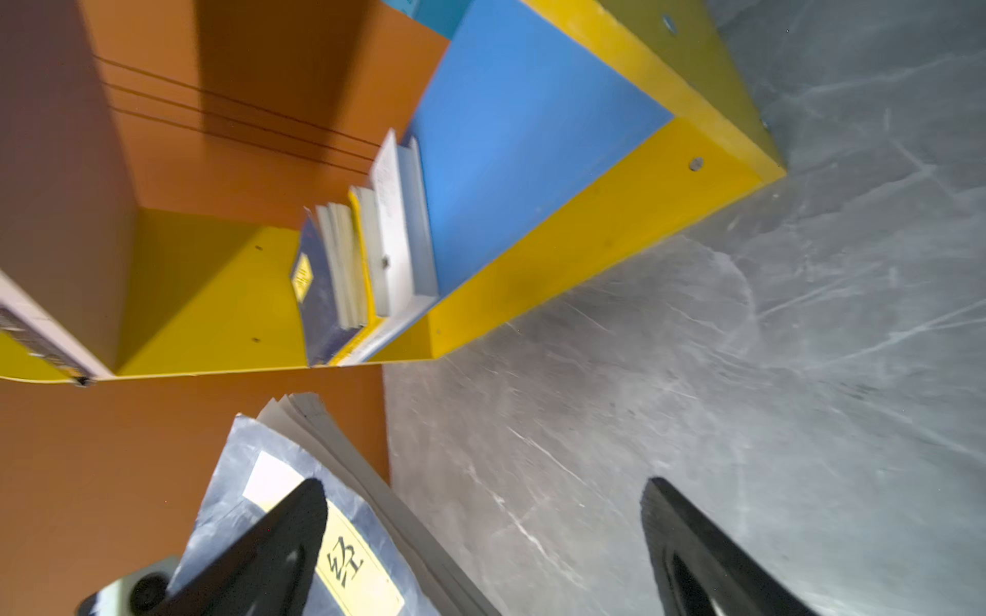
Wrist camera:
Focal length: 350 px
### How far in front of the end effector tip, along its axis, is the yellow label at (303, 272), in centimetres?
35.1 centimeters

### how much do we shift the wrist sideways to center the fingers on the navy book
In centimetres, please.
Left by 17.1 centimeters

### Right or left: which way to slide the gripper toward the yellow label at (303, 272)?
Left

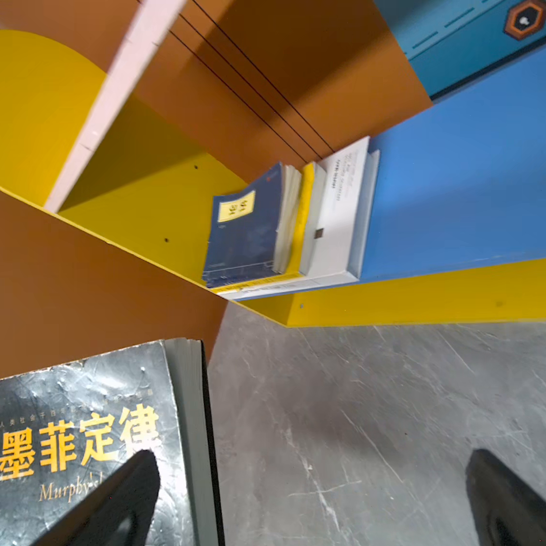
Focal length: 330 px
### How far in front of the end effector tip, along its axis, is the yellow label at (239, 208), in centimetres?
42.4 centimeters

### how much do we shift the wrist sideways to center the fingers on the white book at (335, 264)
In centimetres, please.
Right by 3.1 centimeters

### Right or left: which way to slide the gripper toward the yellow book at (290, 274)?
Left

